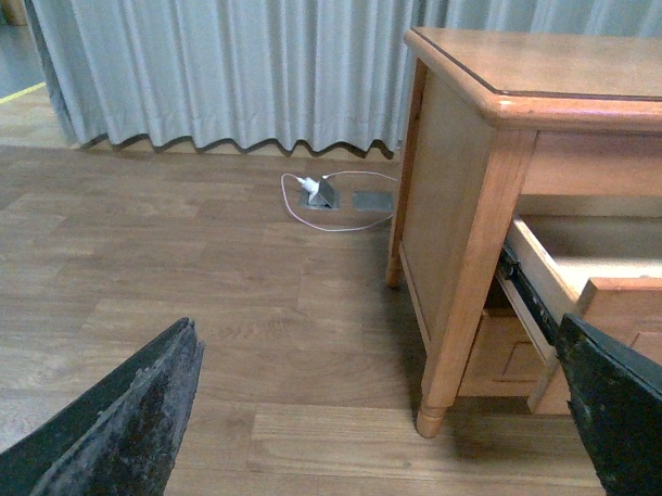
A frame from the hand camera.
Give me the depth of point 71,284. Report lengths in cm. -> 93.7
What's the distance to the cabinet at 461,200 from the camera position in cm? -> 45.6
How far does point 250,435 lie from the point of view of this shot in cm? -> 65.4
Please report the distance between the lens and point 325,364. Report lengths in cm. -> 78.2
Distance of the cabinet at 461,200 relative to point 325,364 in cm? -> 44.2
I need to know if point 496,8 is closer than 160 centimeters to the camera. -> yes
